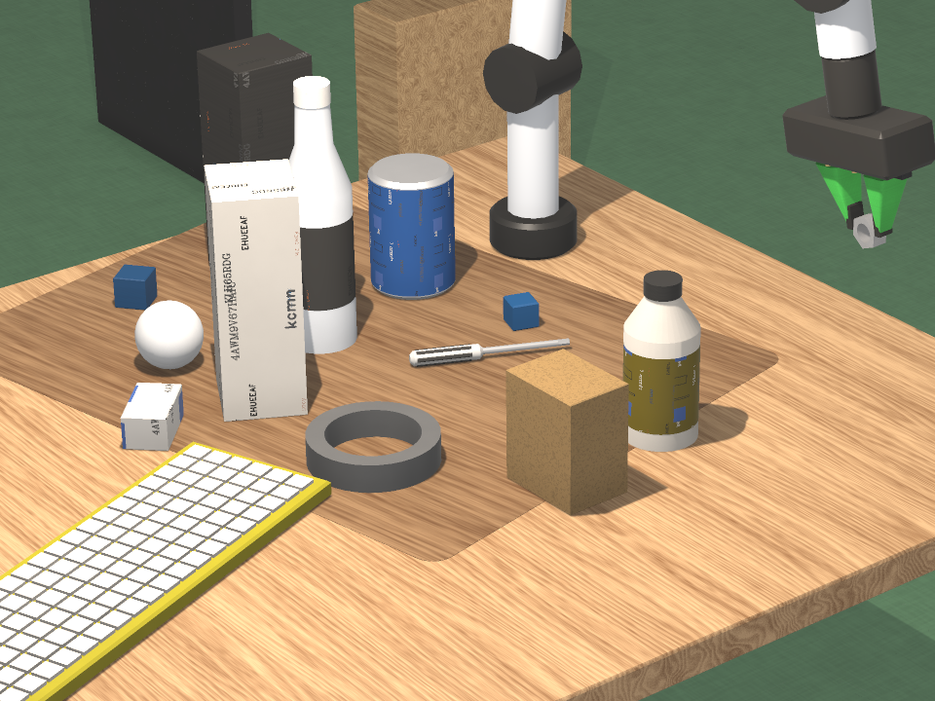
**So how far away from us is the nut near column 866, row 232 in this picture? Measure in metres.**
2.43 metres.

**camera to the box near column 256, row 289 distance pls
Measure in metres.**
2.31 metres.

**Distance, the nut near column 866, row 232 to the can near column 411, row 226? Measure in metres.**
0.39 metres.

**From this vantage point, how far off is the can near column 411, row 226? Measure in metres.**
2.52 metres.

**Looking at this photo, what's the depth of the spot at column 891, row 567? Measure in metres.**
2.16 metres.

**Roughly how far is the spot at column 881, row 206 from the box near column 256, row 289 in the actual scene? Measure in metres.**
0.51 metres.

